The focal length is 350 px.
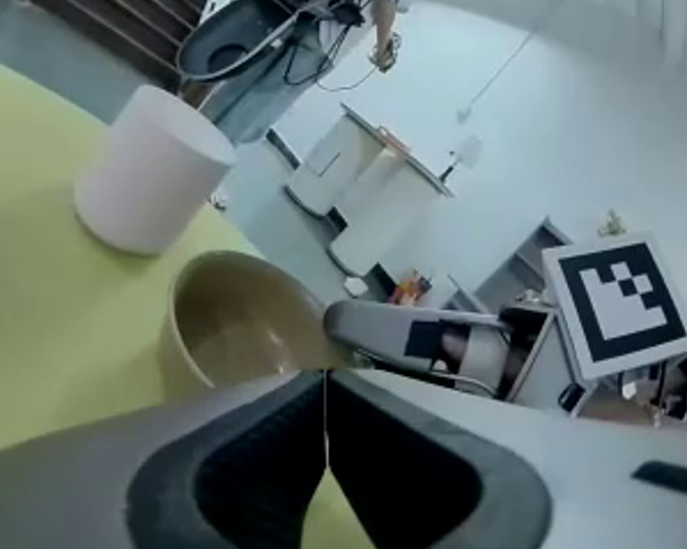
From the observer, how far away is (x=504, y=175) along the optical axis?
2004 mm

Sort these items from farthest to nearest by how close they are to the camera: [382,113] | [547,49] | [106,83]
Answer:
[382,113]
[547,49]
[106,83]

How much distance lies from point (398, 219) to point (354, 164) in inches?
25.39

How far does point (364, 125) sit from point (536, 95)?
1.18 m

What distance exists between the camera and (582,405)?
136 mm

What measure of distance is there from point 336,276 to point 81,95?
1.53m

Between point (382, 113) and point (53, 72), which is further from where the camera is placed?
point (382, 113)

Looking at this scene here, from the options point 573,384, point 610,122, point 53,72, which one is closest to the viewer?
point 573,384

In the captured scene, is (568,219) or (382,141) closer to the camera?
(568,219)

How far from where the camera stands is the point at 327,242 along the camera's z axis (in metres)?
2.22

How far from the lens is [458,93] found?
7.451 ft

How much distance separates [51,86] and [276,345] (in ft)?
5.16

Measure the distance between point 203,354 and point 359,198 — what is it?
2358mm

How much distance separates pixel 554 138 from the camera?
1849mm

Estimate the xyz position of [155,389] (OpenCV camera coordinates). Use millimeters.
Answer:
(-96, 63, 167)

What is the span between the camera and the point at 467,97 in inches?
87.62

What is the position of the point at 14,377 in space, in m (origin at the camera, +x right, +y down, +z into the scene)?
(-0.133, 0.050, 0.111)

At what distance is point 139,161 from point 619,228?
6.785 ft

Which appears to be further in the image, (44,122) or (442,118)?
(442,118)

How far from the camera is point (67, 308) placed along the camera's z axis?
0.15 meters

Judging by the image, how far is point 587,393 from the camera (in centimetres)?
13.4

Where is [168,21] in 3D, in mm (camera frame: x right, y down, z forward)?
(-1332, -1877, 1998)

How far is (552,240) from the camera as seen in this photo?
172.1cm
